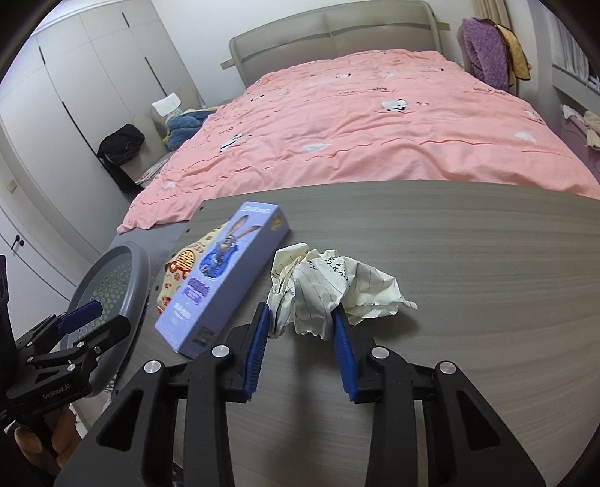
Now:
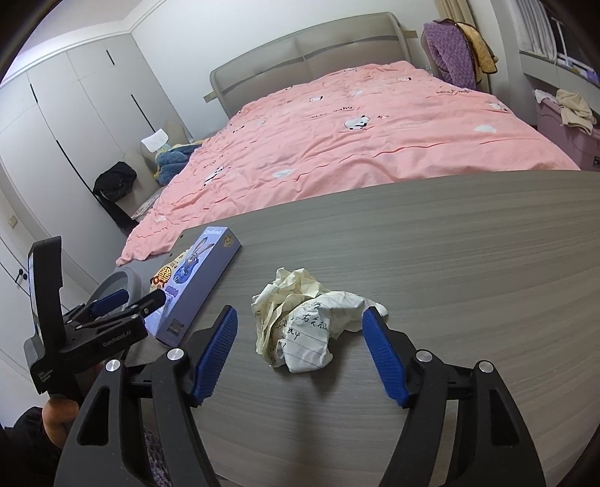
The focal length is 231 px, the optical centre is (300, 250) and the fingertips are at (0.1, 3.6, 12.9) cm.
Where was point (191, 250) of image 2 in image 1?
[223, 230]
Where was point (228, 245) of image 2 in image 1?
[276, 228]
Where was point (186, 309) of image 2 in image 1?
[220, 313]
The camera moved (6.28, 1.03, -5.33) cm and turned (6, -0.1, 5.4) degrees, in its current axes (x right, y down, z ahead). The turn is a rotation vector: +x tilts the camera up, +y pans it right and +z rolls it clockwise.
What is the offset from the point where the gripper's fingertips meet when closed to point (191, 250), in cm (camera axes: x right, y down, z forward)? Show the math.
In image 1: (223, 230)
Lens distortion: too large to triangulate
Estimated depth ≈ 26.1 cm
Right of the camera ≈ -13.4 cm
Down from the camera ≈ -0.1 cm
Offset = (right, down, depth) - fingertips = (-13.4, -0.1, 26.1) - (0.1, 3.6, 12.9) = (-13.5, -3.7, 13.2) cm
Between the fingers? no
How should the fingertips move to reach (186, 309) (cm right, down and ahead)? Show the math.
In image 1: (220, 313)
Lens distortion: too large to triangulate
Estimated depth ≈ 21.8 cm
Right of the camera ≈ -12.1 cm
Down from the camera ≈ 6.3 cm
Offset = (right, down, depth) - fingertips = (-12.1, 6.3, 21.8) - (0.1, 3.6, 12.9) = (-12.2, 2.7, 8.9) cm
Between the fingers? no
